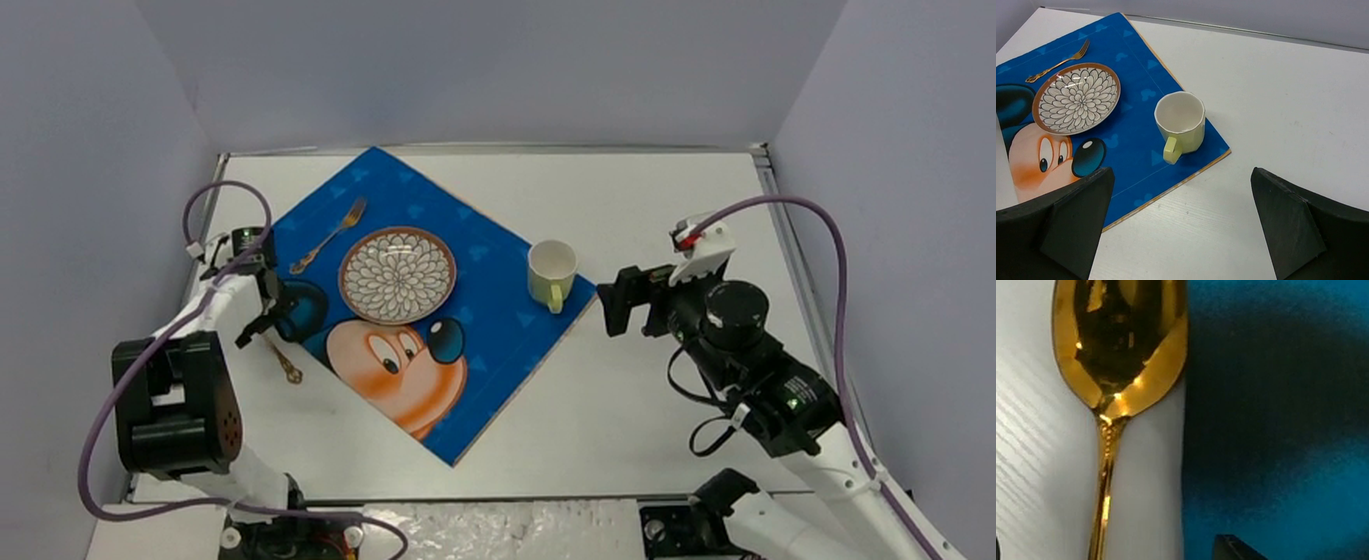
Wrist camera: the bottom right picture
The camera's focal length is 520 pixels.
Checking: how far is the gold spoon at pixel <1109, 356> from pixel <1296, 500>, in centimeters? 7.8 centimeters.
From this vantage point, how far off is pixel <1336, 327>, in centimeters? 16.9 centimeters.
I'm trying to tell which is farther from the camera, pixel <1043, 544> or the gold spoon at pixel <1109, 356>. Pixel <1043, 544>.
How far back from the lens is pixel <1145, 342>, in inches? 6.0 inches.
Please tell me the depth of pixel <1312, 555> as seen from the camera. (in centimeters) 18.0 centimeters.
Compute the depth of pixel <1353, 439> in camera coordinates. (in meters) 0.174 meters.
